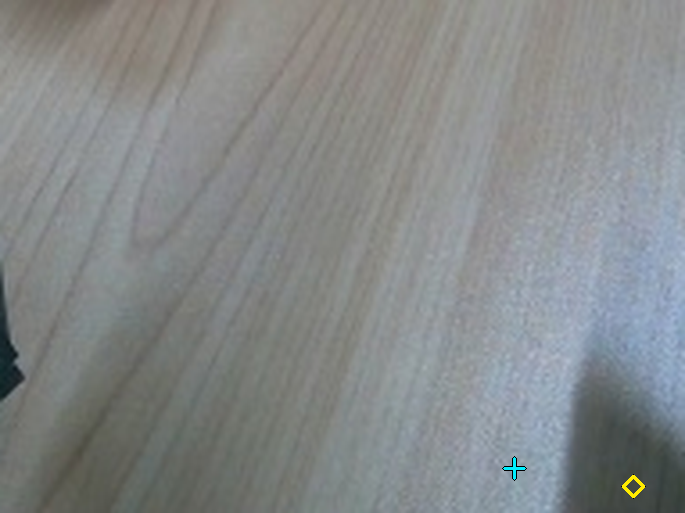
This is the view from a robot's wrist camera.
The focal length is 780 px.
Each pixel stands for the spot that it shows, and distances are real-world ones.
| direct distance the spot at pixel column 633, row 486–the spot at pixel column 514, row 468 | 15 mm |
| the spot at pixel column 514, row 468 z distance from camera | 107 mm |
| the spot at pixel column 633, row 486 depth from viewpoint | 107 mm |
